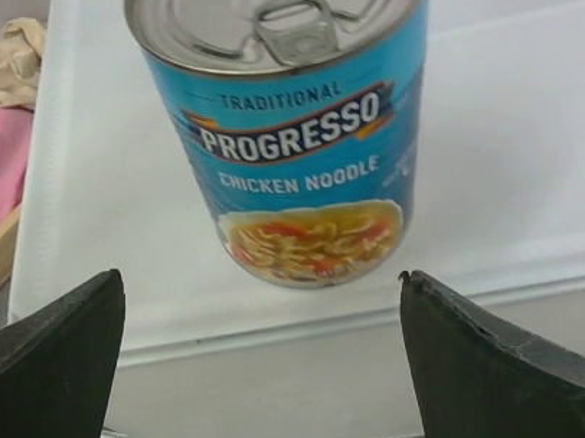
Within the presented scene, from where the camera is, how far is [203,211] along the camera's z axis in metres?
0.245

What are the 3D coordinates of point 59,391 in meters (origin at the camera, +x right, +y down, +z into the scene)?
(-0.043, 0.032, 0.102)

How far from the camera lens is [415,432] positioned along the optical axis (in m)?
0.454

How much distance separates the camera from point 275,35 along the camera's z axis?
14.4 cm

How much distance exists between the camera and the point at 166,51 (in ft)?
0.475

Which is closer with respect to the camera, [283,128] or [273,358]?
[283,128]

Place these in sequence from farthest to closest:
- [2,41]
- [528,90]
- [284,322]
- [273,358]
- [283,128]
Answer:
[2,41] → [528,90] → [273,358] → [284,322] → [283,128]

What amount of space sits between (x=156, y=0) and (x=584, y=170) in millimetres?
177

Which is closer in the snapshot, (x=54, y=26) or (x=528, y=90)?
(x=528, y=90)

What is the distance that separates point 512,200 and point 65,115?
21.7 centimetres

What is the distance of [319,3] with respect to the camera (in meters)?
0.150

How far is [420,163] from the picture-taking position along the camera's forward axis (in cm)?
24.4

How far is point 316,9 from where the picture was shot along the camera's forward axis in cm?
15.1

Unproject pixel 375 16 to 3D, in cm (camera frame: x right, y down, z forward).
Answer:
(2.1, -5.1, 14.3)

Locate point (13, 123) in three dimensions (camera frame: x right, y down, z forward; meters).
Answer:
(-0.329, -0.113, 0.648)

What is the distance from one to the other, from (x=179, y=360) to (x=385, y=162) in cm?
11.4

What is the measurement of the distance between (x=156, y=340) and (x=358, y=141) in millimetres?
115

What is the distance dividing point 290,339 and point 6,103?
0.598m

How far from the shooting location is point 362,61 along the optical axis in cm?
13.6

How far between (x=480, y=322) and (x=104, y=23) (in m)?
0.286

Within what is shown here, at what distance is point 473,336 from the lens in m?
0.100

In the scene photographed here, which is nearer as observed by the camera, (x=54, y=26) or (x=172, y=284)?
(x=172, y=284)

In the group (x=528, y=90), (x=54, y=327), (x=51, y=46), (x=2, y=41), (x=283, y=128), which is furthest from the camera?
(x=2, y=41)
